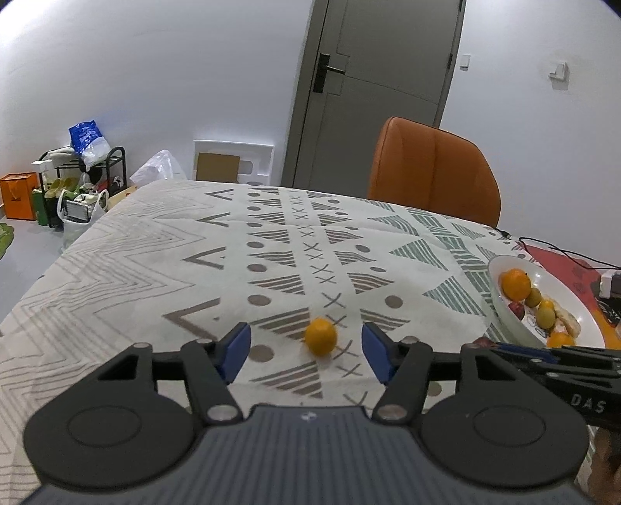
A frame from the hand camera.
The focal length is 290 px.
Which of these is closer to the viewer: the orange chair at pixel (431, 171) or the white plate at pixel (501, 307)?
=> The white plate
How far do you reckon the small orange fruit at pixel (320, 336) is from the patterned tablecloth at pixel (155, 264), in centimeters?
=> Around 17.0 centimeters
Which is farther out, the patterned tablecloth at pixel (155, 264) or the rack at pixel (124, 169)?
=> The rack
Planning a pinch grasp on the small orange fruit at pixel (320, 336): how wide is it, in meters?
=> Around 0.025 meters
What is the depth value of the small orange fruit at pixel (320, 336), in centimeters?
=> Around 20.1 centimeters
